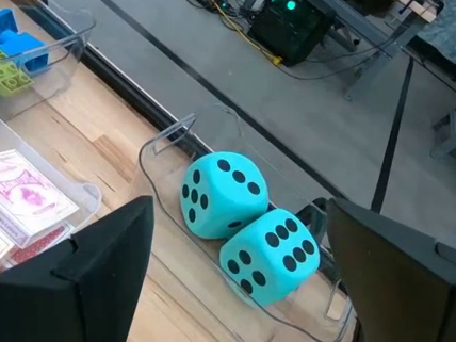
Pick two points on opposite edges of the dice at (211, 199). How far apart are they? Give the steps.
True size ~ 10.6 cm
Edges: (183, 218), (257, 169)
Apparent size = sqrt((257 - 183)**2 + (218 - 169)**2) = 89 px
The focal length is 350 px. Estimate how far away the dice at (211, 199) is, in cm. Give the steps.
Distance = focal length * true size / apparent size = 350 * 10.6 / 89 = 41.7 cm
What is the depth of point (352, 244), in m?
0.090
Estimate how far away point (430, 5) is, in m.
2.465
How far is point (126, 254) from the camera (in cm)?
8.1
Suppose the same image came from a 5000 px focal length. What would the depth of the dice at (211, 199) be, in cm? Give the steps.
Distance = focal length * true size / apparent size = 5000 * 10.6 / 89 = 595.5 cm
